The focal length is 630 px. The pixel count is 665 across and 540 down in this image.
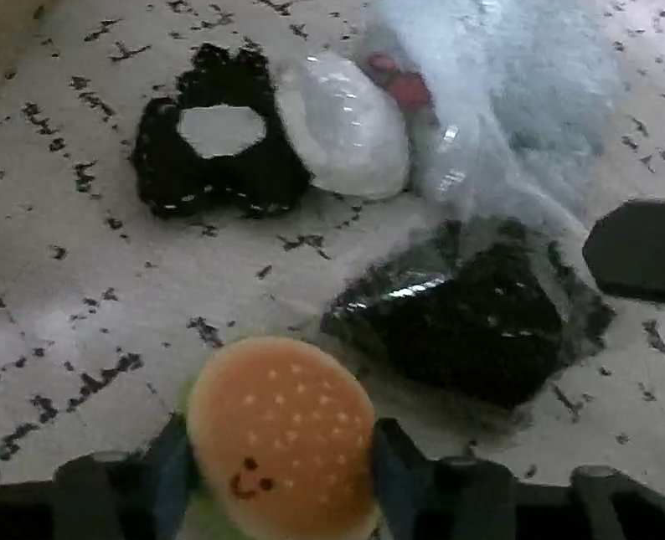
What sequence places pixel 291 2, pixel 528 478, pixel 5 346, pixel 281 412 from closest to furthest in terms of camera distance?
pixel 281 412 < pixel 5 346 < pixel 528 478 < pixel 291 2

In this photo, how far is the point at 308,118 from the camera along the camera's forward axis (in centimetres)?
17.6

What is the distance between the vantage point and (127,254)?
0.561 feet

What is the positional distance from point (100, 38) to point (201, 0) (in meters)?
0.045

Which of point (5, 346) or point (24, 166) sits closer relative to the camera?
point (5, 346)

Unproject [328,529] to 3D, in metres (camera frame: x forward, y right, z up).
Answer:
(0.123, 0.000, -0.054)

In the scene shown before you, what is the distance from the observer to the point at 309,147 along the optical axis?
17.7 centimetres

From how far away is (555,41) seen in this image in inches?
6.46

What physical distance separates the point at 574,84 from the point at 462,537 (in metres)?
0.137

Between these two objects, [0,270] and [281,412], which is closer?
[281,412]

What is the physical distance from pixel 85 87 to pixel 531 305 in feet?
0.526

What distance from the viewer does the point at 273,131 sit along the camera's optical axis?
0.604 feet

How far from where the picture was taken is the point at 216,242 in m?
0.179

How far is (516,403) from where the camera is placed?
0.515ft

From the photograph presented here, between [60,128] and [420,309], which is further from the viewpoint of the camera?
[60,128]

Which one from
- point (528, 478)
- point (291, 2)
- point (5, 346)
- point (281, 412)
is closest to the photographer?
point (281, 412)

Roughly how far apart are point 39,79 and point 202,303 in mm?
104

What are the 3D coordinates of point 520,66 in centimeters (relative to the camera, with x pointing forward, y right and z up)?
(16.3, 5.3, 5.7)

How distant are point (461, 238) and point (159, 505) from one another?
99 mm

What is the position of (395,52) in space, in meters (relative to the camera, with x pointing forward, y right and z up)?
(0.186, 0.020, 0.068)

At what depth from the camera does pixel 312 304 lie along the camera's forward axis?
0.177 m

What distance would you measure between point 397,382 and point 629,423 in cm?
8.8

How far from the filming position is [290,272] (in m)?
0.180
